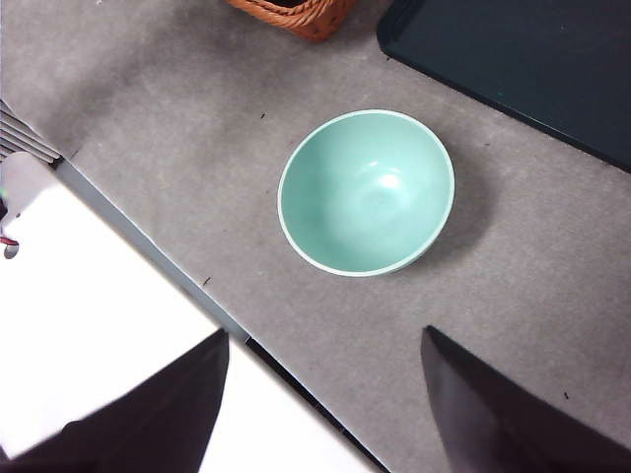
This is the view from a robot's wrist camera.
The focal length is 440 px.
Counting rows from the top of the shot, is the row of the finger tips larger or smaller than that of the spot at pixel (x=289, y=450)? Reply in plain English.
The row number is smaller for the finger tips.
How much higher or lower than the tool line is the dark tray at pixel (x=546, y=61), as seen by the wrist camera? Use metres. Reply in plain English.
0.072 metres up in the wrist view.
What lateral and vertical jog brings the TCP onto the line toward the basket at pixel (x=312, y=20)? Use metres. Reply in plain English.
That's 0.009 metres to the left and 0.103 metres up.
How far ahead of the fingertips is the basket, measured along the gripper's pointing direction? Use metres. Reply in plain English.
Something like 0.291 metres.
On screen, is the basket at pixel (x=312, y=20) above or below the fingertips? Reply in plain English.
The basket at pixel (x=312, y=20) appears above the fingertips in the photo.
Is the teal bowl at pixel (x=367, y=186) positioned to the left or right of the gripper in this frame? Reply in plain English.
Right!
